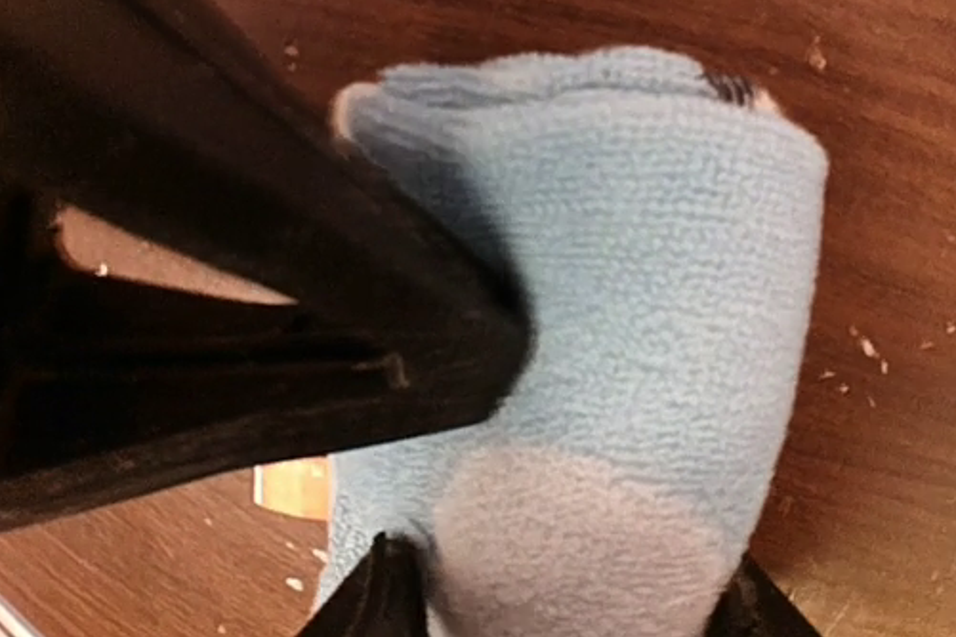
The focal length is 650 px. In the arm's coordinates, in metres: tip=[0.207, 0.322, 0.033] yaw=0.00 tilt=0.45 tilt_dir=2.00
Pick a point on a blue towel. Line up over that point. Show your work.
Blue towel: at (582, 523)
Where the gripper would land: (554, 571)
Gap right in the picture ≈ 0.008 m
Gap up in the picture ≈ 0.019 m
Picture right, in the arm's axes = (cos(yaw), sin(yaw)) = (cos(0.00), sin(0.00)) = (1.000, 0.000)
Picture up, in the arm's axes = (-sin(yaw), cos(yaw)) = (0.000, 1.000)
Move = gap right × picture right + gap up × picture up = 0.008 × (1.000, 0.000) + 0.019 × (0.000, 1.000) = (0.008, 0.019) m
Target = tip + move = (0.207, 0.322) + (0.008, 0.019) = (0.215, 0.341) m
Distance to move = √(0.008² + 0.019²) = 0.021 m
Lined up before the move (within 0.02 m)? 0.021 ≥ 0.02, so no
